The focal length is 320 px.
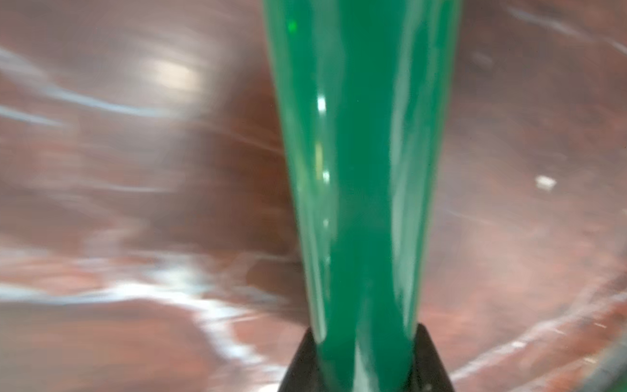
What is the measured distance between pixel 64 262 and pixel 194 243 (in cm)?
2.9

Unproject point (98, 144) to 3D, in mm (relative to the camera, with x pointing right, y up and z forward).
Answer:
(-41, 10, 71)

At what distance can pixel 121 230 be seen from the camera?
0.274ft

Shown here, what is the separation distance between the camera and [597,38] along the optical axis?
0.058 m

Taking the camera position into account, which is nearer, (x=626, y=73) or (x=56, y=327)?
(x=626, y=73)

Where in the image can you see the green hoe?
(357, 122)

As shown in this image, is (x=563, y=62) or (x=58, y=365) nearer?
(x=563, y=62)

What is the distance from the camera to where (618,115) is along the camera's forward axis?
0.225ft

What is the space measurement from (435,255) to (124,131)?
8.2cm

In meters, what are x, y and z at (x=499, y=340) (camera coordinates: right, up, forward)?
(0.074, -0.053, 0.124)

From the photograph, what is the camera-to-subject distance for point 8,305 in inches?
3.77

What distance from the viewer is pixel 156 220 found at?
0.082m

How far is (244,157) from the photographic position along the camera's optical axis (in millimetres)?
73

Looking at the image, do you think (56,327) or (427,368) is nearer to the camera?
(427,368)

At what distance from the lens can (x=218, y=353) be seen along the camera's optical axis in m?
0.114

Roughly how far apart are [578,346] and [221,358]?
14.7cm

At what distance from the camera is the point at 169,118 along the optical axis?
68 millimetres

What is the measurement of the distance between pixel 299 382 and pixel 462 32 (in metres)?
0.079
